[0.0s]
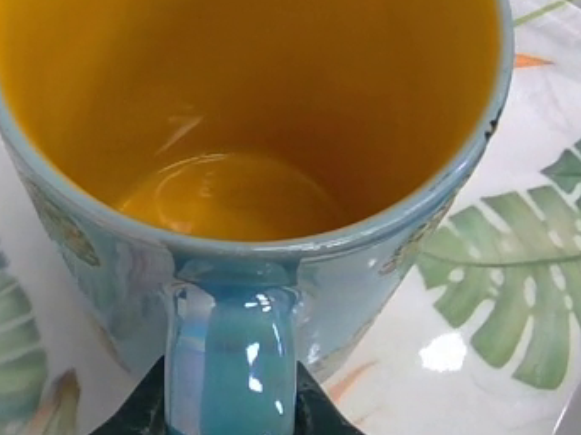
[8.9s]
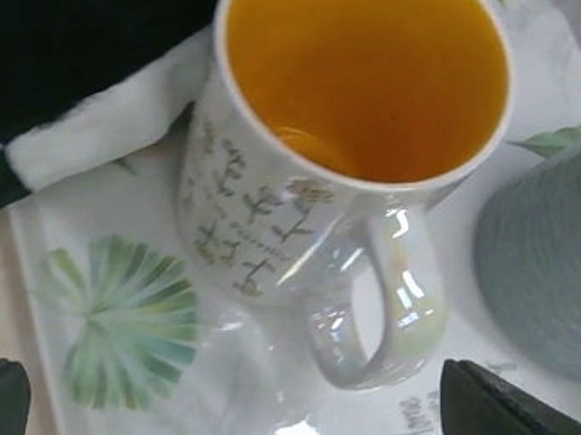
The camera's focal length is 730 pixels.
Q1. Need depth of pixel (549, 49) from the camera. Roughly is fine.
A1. approx. 394 mm

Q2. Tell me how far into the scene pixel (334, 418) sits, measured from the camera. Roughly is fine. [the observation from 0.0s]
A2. approx. 109 mm

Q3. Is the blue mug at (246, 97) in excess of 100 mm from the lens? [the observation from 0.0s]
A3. yes

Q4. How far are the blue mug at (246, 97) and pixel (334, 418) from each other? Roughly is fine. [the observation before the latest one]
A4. approx. 96 mm

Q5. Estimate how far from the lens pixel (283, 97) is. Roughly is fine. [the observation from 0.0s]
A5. approx. 180 mm

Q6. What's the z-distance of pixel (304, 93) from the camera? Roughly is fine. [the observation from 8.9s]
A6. approx. 296 mm

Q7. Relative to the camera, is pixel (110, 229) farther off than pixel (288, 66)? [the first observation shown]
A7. no

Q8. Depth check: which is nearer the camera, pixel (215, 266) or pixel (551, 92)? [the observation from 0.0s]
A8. pixel (215, 266)

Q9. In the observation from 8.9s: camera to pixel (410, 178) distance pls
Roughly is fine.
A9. approx. 278 mm

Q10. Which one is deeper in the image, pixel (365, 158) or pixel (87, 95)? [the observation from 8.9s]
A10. pixel (365, 158)

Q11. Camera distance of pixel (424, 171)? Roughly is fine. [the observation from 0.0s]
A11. approx. 145 mm

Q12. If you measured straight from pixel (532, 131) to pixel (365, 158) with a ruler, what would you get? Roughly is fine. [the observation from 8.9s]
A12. approx. 107 mm

